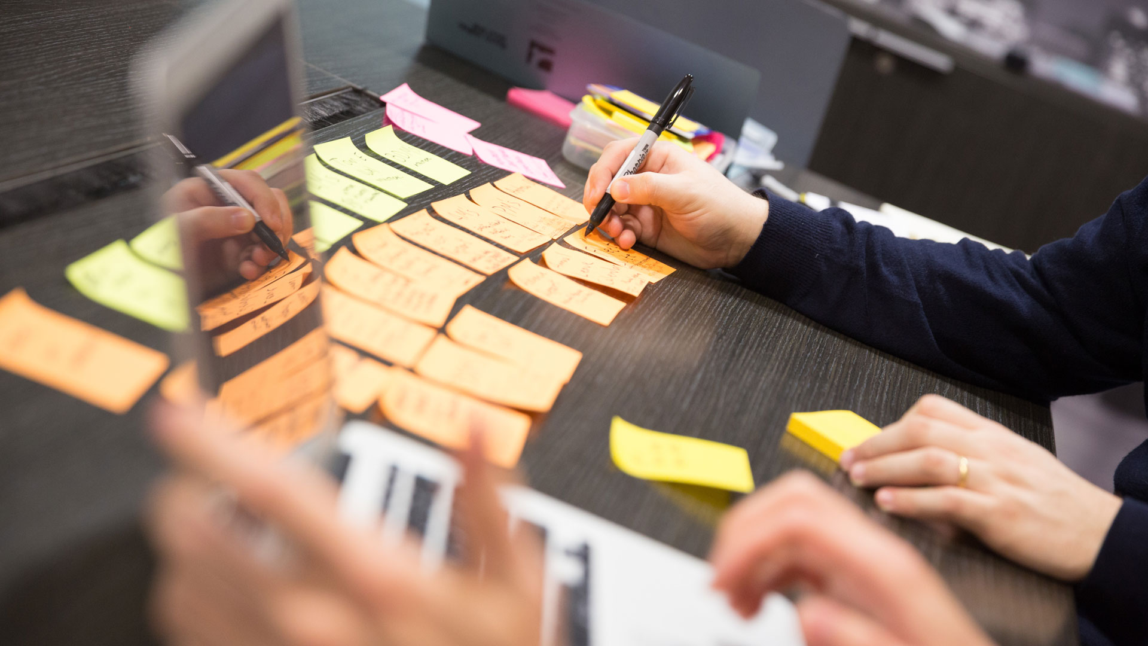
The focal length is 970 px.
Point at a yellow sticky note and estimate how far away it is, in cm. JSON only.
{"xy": [678, 457], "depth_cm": 62.9}
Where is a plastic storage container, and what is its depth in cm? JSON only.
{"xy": [589, 137], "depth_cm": 102.9}
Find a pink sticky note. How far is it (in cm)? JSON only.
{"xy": [515, 161], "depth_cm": 97.9}
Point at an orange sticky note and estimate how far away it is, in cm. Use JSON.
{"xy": [488, 376], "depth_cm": 63.9}
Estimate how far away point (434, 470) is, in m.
0.553
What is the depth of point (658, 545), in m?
0.565
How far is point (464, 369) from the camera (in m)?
0.639
